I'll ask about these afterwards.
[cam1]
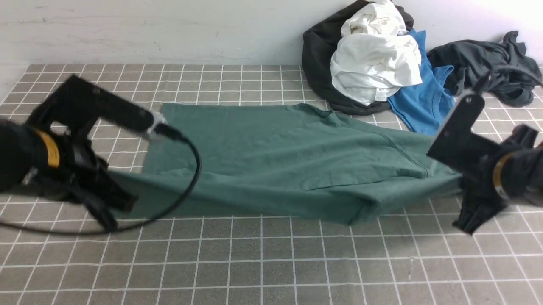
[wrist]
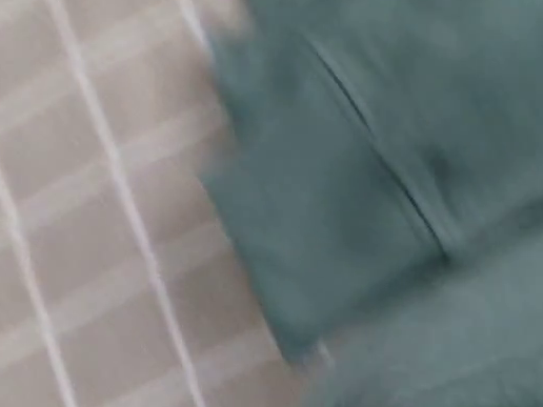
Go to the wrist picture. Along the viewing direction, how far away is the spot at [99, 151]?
365 mm
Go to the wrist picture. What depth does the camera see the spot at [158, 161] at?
354 mm
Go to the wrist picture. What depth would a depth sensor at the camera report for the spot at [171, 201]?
349 mm
